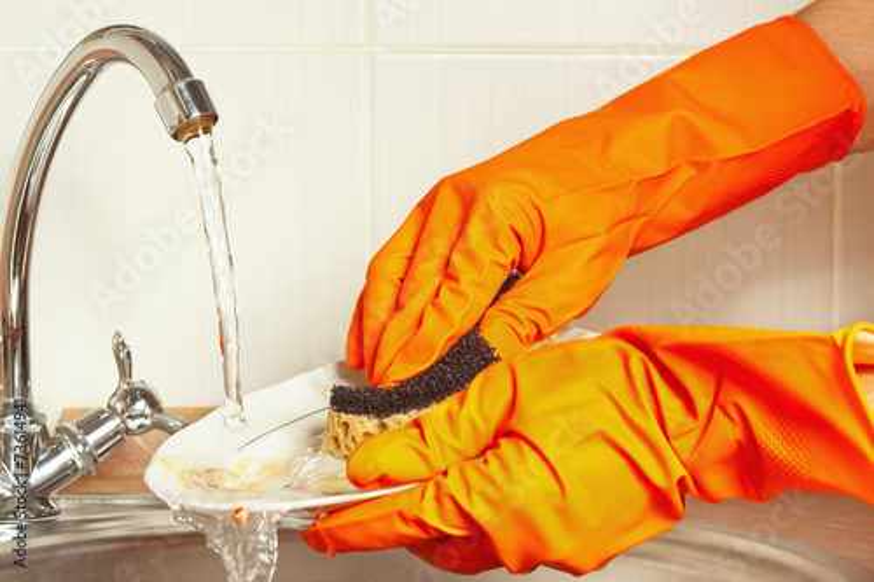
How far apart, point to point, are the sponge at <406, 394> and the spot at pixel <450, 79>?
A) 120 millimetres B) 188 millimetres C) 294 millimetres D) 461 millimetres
C
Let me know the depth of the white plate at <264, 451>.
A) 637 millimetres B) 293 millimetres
A
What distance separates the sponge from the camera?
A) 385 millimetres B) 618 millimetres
B
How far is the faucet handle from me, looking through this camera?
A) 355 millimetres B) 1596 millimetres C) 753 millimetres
C
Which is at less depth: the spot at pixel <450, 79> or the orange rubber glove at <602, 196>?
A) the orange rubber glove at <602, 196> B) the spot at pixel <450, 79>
A
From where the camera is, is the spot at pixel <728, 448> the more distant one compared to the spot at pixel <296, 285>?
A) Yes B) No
B
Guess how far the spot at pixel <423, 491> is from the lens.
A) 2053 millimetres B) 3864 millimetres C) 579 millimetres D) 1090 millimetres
C
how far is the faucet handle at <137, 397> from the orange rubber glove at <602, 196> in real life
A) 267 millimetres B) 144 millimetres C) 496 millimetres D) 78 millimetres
A
